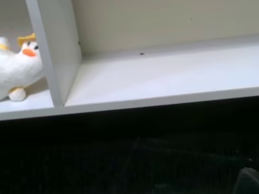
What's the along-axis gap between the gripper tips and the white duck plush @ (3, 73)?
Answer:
23cm
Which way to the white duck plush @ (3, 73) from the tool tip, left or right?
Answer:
left
